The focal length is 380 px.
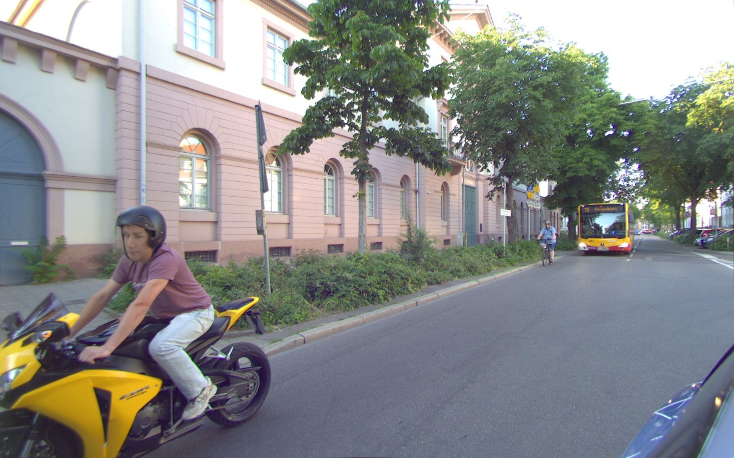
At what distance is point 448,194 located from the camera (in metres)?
24.7

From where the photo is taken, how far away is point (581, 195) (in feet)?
104

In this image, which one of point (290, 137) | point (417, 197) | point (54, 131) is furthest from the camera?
point (417, 197)

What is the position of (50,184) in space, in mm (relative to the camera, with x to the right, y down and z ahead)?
(-7308, -905, 8893)

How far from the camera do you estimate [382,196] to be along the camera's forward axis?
19.4m

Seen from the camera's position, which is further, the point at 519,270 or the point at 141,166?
the point at 519,270

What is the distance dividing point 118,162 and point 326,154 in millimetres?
7902

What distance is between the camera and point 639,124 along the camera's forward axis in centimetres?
2673

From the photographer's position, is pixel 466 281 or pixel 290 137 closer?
pixel 290 137

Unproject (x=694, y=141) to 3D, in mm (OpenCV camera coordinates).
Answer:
(23442, -5652, 26758)

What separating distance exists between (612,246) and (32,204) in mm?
24985

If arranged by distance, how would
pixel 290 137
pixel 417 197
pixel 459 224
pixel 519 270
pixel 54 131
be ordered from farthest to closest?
pixel 459 224 → pixel 417 197 → pixel 519 270 → pixel 54 131 → pixel 290 137

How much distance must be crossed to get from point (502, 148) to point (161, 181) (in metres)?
13.6

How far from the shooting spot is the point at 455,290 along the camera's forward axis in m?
9.46

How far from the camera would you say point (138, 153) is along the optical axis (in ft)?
33.0

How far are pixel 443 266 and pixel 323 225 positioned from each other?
6.01 meters

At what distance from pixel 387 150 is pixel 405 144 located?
127 cm

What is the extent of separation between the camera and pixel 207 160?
39.8 ft

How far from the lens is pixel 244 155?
12.7 meters

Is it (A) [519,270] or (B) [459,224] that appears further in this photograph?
(B) [459,224]

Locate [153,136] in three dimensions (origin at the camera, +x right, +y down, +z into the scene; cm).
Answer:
(-572, -235, 1041)

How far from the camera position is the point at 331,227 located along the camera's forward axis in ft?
54.4

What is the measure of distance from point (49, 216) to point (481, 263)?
12.0 meters
